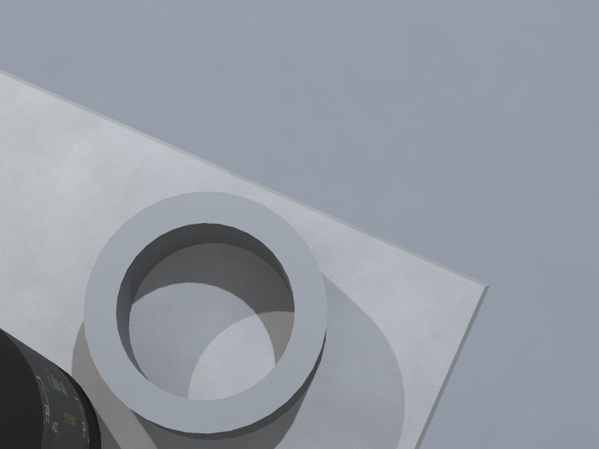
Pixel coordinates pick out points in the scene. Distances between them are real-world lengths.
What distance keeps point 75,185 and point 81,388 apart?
0.095 m

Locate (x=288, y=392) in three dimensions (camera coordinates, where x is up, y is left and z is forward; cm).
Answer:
(-7.1, 0.5, 66.7)

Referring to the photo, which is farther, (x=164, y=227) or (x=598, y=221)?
(x=598, y=221)

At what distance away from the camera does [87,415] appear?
0.682 meters

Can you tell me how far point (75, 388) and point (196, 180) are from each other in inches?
4.57

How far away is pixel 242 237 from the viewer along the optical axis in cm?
69.8

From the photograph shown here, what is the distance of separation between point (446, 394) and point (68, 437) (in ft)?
2.487

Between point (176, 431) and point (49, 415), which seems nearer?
point (49, 415)

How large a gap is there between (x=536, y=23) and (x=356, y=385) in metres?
0.752

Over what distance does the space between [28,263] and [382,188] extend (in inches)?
26.66

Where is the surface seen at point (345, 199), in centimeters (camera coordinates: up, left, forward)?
(2.2, -4.0, 137.2)

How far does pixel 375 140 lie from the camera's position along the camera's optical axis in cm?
138.2

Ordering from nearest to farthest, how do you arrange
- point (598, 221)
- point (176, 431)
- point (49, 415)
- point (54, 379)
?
point (49, 415), point (54, 379), point (176, 431), point (598, 221)

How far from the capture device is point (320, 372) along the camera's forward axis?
0.717m

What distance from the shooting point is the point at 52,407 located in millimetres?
581

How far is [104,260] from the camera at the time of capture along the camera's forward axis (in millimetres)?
679

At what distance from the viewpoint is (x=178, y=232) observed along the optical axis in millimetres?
690

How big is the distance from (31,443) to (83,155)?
22.6 cm

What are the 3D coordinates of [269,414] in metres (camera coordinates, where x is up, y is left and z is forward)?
(-0.080, 0.012, 0.667)

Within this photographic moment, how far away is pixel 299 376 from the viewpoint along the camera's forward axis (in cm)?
66.8

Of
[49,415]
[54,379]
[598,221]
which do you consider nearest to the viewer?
[49,415]

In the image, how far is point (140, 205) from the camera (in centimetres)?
73.2
